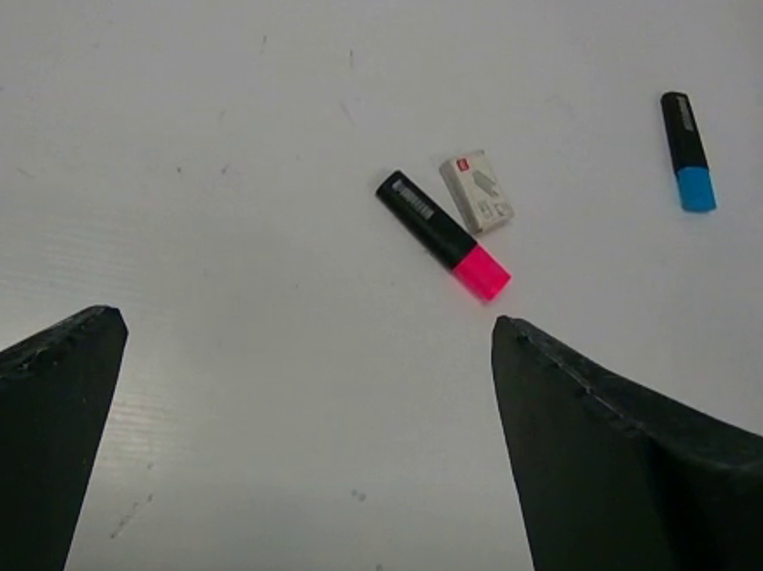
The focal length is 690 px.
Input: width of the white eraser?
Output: 3.2 centimeters.
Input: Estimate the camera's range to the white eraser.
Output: 46.2 centimeters.
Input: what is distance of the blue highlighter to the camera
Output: 54.4 centimeters.
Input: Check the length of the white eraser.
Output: 5.5 centimeters.
